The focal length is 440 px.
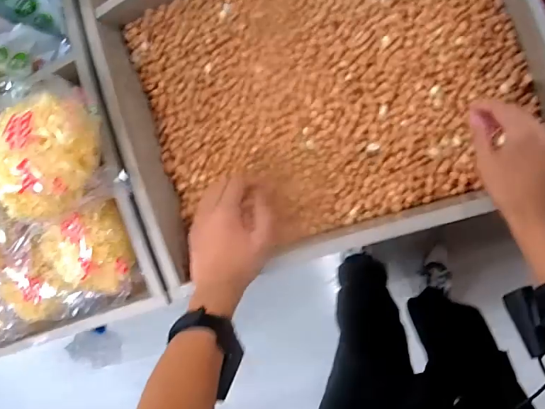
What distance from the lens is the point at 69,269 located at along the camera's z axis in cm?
52.6

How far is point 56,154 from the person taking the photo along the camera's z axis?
1.387 feet

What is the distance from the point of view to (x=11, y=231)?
491 mm

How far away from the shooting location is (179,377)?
0.979ft

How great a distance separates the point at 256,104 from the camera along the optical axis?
54.0 centimetres

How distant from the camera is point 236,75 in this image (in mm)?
547

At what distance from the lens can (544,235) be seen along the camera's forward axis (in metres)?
0.335

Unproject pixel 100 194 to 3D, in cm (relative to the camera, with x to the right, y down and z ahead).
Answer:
(-20.9, -1.9, 50.6)

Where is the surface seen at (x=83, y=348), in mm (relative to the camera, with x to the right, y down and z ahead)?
(-445, 314, 911)

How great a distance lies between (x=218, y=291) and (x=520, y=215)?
0.978 ft

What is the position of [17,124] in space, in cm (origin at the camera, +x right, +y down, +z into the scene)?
(-27.1, -10.0, 41.0)

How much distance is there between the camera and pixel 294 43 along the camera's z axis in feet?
1.706

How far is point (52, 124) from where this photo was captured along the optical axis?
421 mm
